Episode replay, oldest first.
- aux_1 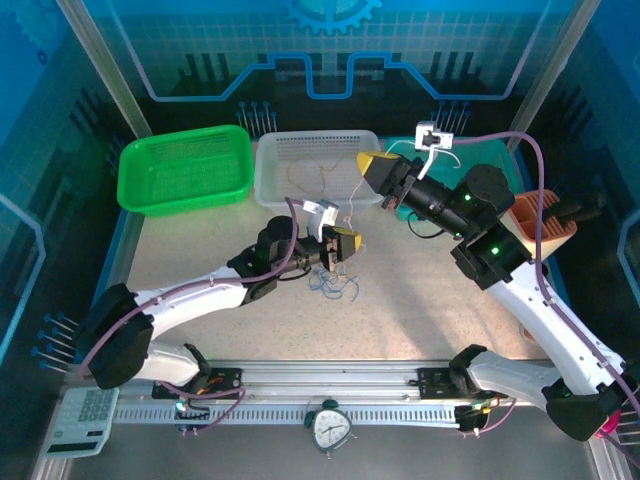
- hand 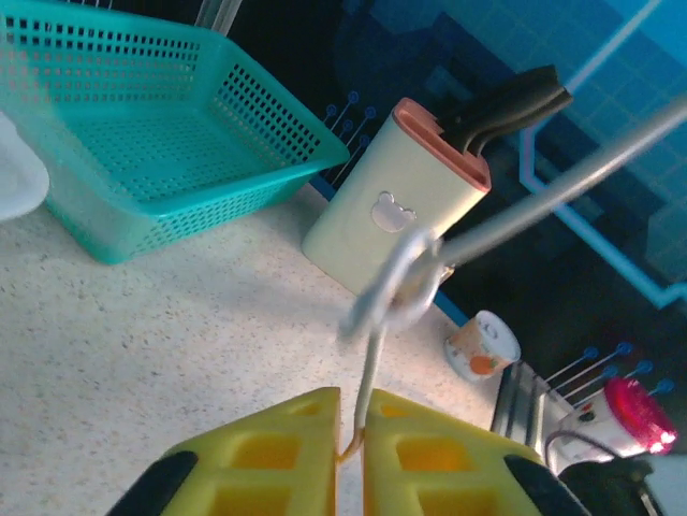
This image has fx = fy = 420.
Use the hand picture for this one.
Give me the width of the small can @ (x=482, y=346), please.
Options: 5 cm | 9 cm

9 cm

